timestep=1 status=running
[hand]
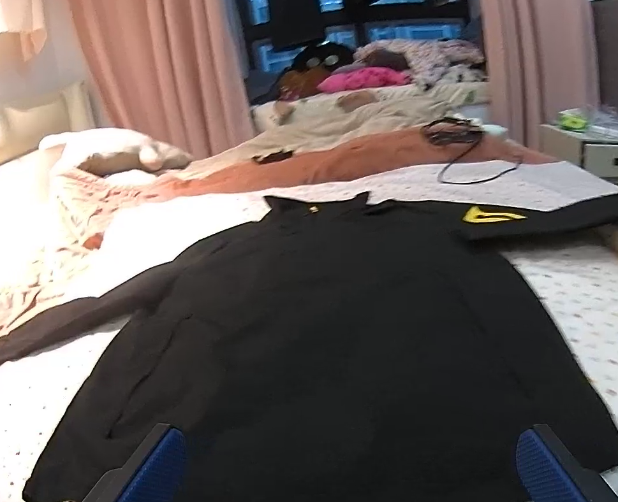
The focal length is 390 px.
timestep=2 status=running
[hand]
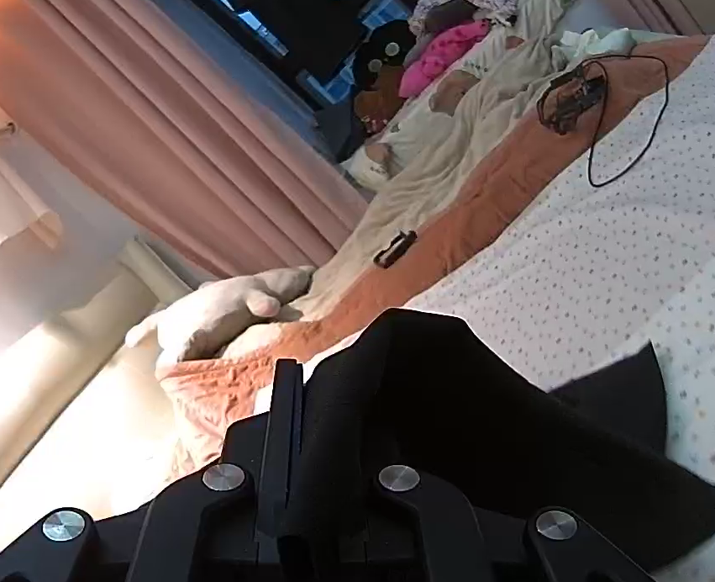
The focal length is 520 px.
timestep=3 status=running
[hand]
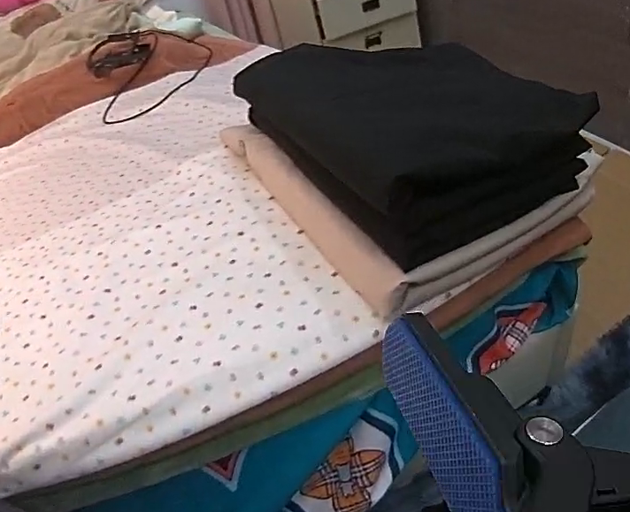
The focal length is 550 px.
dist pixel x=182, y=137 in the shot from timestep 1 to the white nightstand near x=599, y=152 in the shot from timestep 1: 1.9 meters
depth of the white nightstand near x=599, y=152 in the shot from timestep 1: 1.3 meters
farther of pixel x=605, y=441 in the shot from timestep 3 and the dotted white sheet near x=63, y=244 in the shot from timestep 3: The dotted white sheet near x=63, y=244 in the shot from timestep 3
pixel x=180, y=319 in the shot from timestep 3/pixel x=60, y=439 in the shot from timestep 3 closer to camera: Pixel x=60, y=439 in the shot from timestep 3
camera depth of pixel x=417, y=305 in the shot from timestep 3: 0.5 meters
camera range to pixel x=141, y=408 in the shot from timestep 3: 0.5 meters
